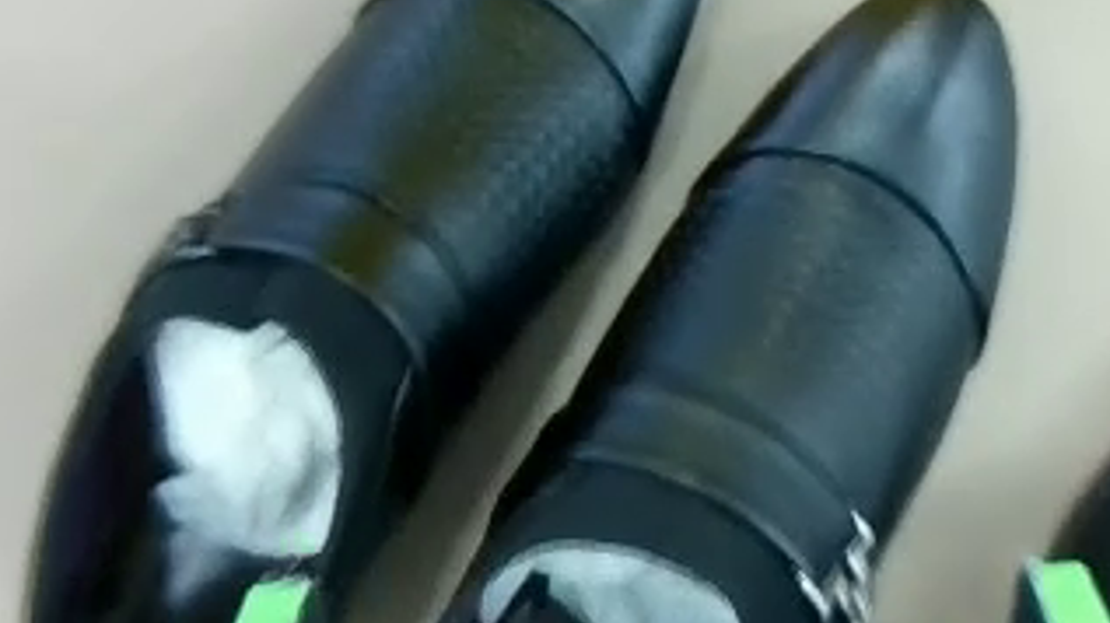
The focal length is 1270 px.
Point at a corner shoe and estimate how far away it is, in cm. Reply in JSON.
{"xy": [306, 341], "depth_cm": 24.0}
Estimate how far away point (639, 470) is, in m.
0.241
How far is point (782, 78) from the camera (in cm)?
32.1
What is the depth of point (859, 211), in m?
0.289
